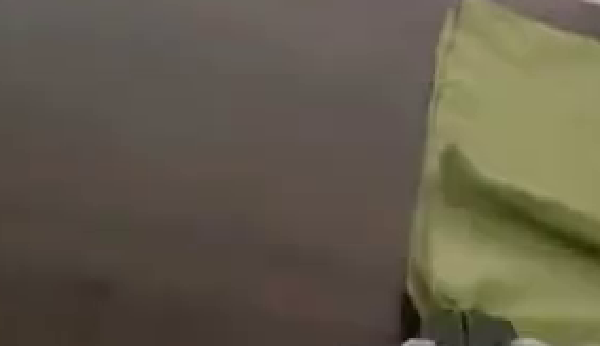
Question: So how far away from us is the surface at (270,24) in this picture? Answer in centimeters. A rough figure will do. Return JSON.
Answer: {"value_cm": 47}

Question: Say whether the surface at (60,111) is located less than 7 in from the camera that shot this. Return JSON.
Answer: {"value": false}

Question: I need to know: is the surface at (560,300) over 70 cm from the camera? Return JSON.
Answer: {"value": false}

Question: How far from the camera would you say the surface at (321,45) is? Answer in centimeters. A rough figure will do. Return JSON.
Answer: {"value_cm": 45}

